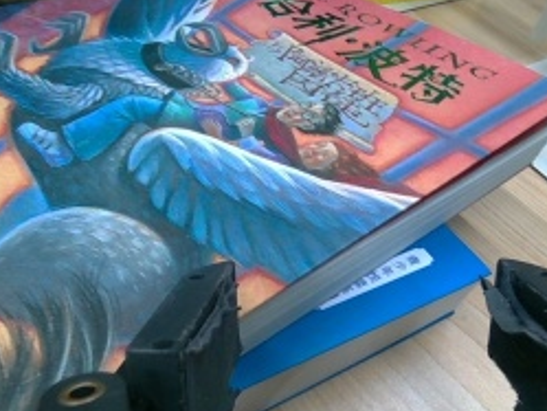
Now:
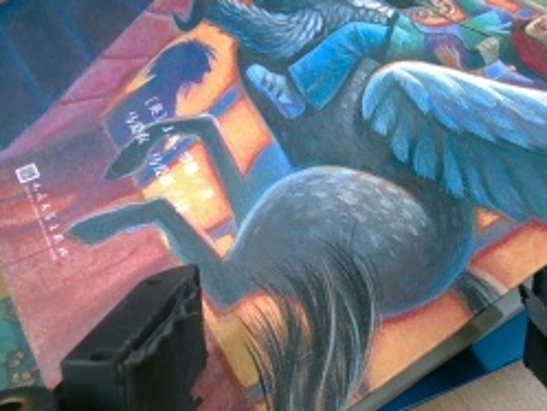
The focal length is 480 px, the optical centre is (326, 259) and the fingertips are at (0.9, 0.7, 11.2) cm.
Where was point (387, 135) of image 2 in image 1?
[149, 185]
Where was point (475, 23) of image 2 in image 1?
[238, 105]
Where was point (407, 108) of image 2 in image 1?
[170, 164]
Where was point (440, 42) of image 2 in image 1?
[207, 117]
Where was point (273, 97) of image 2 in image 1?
[41, 149]
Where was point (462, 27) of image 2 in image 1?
[227, 107]
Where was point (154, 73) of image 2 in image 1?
out of view
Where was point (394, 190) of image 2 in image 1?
[146, 232]
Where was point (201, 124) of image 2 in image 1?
out of view
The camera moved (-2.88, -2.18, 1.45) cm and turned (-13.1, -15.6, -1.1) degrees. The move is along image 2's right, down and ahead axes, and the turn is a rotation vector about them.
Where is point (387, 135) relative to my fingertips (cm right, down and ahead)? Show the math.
Match in image 1: (149, 185)
Lens distortion: small
Corrected for the turn = (149, 185) rotated by (13.1, 15.6, 1.1) degrees = (284, 72)
Parallax in x = 284 - 387 = -103 px
Pixels from centre = 284 - 326 = -42 px
Depth = (focal length * move right - pixels from centre * move ahead) / parallax = (480 * (-2.88) - (-42) * 1.45) / (-103) = (-1382.4 - (-60.9)) / (-103) = -1321.5 / (-103) = 12.8 cm
Right of the camera = (x - centre x) * depth / focal length = (387 - 326) * 12.8 / 480 = 1.6 cm
Down from the camera = (y - centre y) * depth / focal length = (135 - 259) * 12.8 / 480 = -3.3 cm
Offset = (right, down, depth) - fingertips = (1.6, -3.3, 12.8) - (0.9, 0.7, 11.2) = (0.7, -4.0, 1.6) cm
Between the fingers? no
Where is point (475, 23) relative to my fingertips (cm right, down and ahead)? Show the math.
Match in image 1: (238, 105)
Lens distortion: small
Corrected for the turn = (238, 105) rotated by (13.1, 15.6, 1.1) degrees = (372, -26)
Parallax in x = 372 - 475 = -103 px
Pixels from centre = 372 - 326 = 46 px
Depth = (focal length * move right - pixels from centre * move ahead) / parallax = (480 * (-2.88) - 46 * 1.45) / (-103) = (-1382.4 - 66.7) / (-103) = -1449.1 / (-103) = 14.1 cm
Right of the camera = (x - centre x) * depth / focal length = (475 - 326) * 14.1 / 480 = 4.4 cm
Down from the camera = (y - centre y) * depth / focal length = (23 - 259) * 14.1 / 480 = -6.9 cm
Offset = (right, down, depth) - fingertips = (4.4, -6.9, 14.1) - (0.9, 0.7, 11.2) = (3.5, -7.6, 2.9) cm
Between the fingers? no
